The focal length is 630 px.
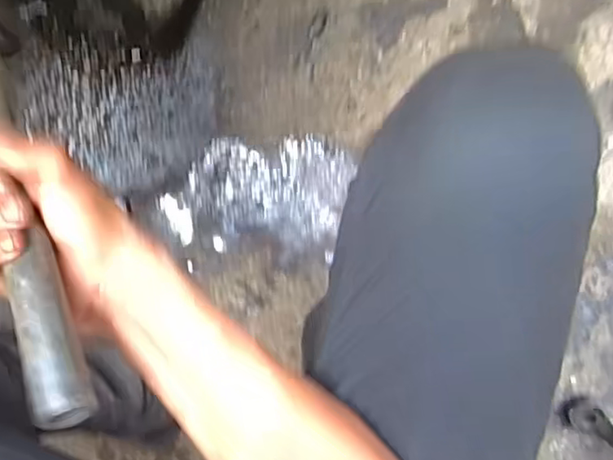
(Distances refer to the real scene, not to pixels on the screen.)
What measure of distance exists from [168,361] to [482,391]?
0.612 feet

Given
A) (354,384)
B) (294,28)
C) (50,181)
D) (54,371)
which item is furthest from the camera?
(294,28)

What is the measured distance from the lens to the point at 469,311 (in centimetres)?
35.8

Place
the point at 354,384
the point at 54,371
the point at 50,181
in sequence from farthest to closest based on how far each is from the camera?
1. the point at 354,384
2. the point at 50,181
3. the point at 54,371

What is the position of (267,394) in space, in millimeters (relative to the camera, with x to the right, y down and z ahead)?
(-23, 97, 358)

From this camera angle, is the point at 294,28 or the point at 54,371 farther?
the point at 294,28

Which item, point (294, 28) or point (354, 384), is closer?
point (354, 384)

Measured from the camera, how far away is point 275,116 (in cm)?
78.4

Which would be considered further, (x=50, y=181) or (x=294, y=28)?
(x=294, y=28)

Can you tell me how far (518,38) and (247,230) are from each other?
395 millimetres

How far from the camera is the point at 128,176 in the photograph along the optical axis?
781mm

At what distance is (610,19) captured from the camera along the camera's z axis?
0.78 meters

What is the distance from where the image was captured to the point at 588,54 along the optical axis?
77.9cm

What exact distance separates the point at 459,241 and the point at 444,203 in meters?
0.02

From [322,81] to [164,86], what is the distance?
0.20 metres

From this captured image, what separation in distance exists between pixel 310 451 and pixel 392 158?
177 mm

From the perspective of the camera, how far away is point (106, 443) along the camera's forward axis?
768 millimetres

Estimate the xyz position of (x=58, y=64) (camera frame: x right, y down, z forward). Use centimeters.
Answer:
(-30.9, -20.0, 79.4)

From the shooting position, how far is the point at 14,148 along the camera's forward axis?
1.077 ft

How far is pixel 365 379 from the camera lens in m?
0.39

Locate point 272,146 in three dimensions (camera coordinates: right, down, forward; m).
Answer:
(-0.044, -0.098, 0.782)

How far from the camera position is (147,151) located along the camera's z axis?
2.571ft
